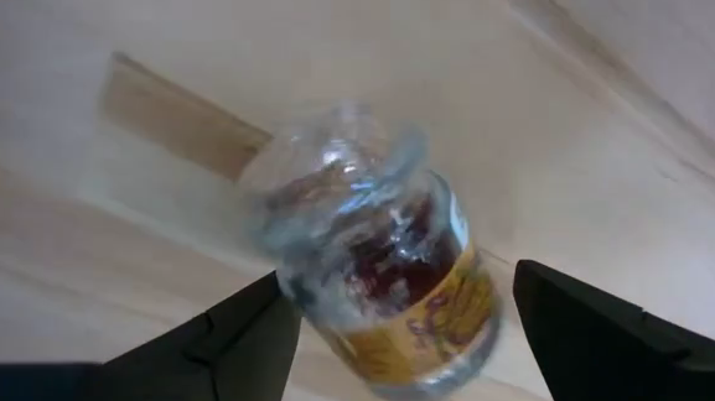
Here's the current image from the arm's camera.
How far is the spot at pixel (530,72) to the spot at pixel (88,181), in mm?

115 mm

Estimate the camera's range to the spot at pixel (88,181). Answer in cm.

10.9 cm

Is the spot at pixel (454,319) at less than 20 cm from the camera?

yes

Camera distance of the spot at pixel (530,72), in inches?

3.5 in

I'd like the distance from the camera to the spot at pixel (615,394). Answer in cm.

6.6 cm

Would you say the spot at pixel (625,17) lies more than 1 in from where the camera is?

yes

